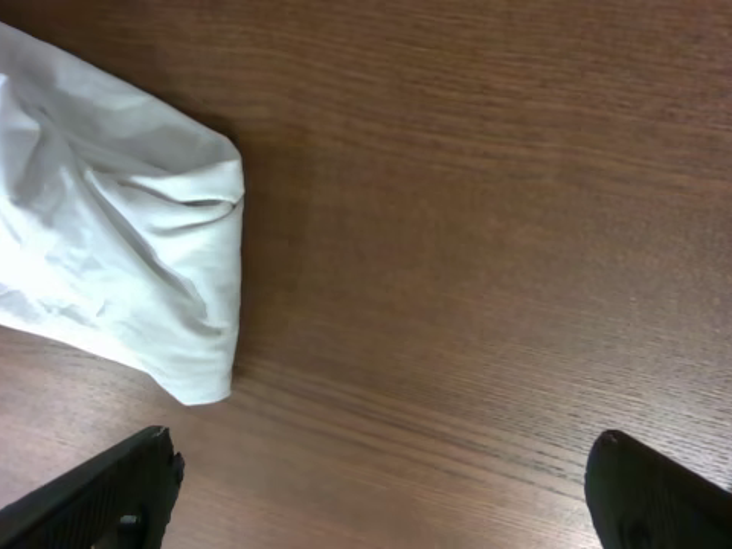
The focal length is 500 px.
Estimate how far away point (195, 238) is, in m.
0.25
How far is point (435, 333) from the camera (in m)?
0.27
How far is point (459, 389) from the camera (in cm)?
27.1
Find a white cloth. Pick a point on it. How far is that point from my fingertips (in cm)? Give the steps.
Where the fingertips would meet: at (380, 454), depth: about 9.5 cm
White cloth: at (72, 188), depth: about 24.3 cm
Ahead = object depth - fingertip depth = 24.3 - 9.5 = 14.8 cm
Right of the fingertips: about -15.2 cm
Down from the fingertips: about -7.7 cm
Total distance = sqrt(ahead^2 + right^2 + down^2) = sqrt(14.8^2 + (-15.2)^2 + (-7.7)^2) = 22.6 cm
